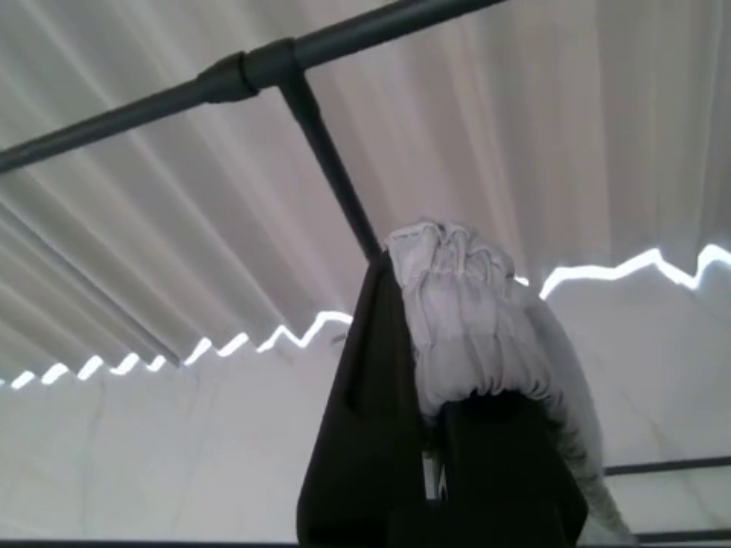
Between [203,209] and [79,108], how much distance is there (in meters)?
0.377

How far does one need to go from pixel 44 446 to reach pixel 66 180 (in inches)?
45.24

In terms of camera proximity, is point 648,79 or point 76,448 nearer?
point 648,79

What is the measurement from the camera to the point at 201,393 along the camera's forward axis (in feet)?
5.776

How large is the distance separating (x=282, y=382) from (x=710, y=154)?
1.368 m

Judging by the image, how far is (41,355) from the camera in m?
2.014

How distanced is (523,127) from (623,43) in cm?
25.9

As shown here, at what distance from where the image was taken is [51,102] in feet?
3.818

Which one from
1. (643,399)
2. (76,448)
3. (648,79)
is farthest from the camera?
(76,448)

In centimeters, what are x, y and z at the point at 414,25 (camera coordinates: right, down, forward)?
(3.8, -18.8, 37.1)

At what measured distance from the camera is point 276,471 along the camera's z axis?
57.82 inches

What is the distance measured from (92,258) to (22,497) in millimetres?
966

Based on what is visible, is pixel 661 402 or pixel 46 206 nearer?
pixel 661 402

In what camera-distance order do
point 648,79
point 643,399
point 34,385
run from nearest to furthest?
point 648,79 < point 643,399 < point 34,385

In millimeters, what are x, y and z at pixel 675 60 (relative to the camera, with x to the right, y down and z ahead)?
(648, -447, 1018)

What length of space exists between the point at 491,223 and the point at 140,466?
139.4 cm

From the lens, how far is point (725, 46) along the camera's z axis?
0.981 m

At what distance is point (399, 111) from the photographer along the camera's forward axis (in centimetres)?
116.3

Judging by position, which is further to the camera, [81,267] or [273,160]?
[81,267]

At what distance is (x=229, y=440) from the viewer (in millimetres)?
1597

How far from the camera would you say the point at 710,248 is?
4.494ft

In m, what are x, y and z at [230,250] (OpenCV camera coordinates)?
(-0.401, -0.070, 1.488)

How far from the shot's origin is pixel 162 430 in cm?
172.4
